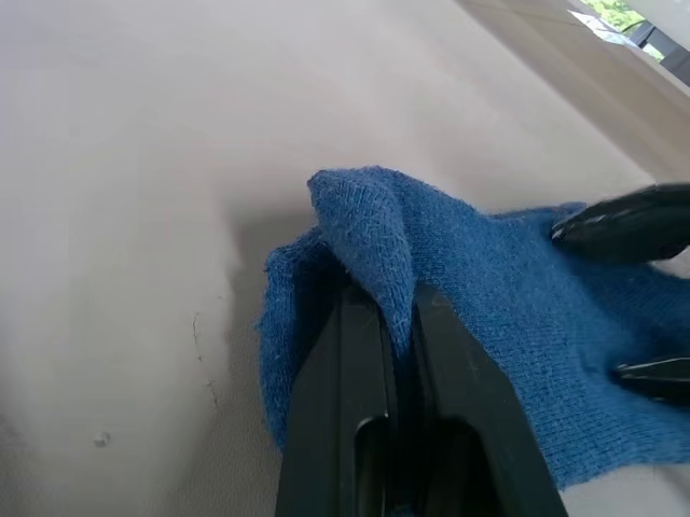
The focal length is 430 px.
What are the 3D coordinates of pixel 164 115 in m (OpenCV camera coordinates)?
(-0.053, -0.042, 0.123)

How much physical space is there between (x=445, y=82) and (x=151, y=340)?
7.68 inches

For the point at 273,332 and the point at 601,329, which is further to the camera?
the point at 601,329

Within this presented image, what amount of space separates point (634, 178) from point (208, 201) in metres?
0.242

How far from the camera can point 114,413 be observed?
0.245ft

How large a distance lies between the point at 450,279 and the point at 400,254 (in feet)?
0.089

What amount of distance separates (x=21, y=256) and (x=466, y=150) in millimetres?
160

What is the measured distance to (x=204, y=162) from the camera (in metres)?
0.118

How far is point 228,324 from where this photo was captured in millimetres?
91

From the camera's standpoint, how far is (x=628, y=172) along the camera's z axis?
0.242 metres

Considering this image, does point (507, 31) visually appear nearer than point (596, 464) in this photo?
No

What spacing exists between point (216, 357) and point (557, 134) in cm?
23.0

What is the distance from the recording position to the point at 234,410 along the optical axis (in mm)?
82

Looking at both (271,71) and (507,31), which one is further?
(507,31)

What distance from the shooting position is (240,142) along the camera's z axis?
0.420 feet

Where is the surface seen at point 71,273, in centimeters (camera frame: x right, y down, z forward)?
(-5.7, 0.3, 8.6)

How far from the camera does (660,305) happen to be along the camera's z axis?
145mm

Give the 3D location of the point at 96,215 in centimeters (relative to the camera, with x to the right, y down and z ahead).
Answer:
(-5.7, -1.0, 9.6)

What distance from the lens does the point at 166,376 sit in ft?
0.267

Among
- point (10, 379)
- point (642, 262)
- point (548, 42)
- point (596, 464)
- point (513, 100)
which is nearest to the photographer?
point (10, 379)

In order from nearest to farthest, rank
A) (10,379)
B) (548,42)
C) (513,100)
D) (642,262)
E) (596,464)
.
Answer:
(10,379)
(596,464)
(642,262)
(513,100)
(548,42)

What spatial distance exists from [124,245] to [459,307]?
79 millimetres

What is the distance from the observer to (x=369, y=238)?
0.085 metres
